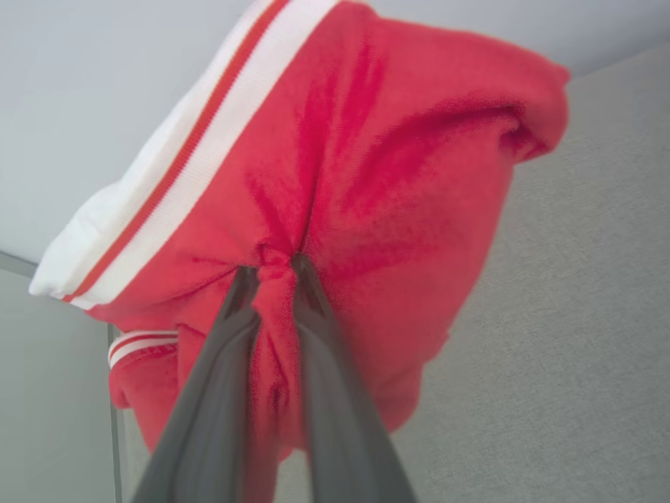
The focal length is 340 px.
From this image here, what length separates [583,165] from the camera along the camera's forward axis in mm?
392

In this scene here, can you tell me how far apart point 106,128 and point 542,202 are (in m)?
0.525

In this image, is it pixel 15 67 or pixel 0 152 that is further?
pixel 0 152

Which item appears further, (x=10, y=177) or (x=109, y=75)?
(x=10, y=177)

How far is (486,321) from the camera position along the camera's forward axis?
1.111 ft

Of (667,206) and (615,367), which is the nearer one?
(615,367)

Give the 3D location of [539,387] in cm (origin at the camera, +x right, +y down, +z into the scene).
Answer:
(17.5, 11.6, 31.3)

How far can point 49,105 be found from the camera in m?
0.351

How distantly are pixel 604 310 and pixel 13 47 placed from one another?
0.620 metres

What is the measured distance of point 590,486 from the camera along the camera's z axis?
285 millimetres

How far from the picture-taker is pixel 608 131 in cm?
40.6

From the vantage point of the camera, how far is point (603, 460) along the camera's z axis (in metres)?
0.290

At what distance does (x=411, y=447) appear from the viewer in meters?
0.308

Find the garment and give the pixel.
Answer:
[375, 175]

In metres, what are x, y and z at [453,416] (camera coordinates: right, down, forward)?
(0.103, 0.143, 0.312)

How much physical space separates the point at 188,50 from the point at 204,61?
0.83 inches

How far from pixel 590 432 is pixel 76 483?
711mm

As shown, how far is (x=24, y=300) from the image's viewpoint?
1.744 ft
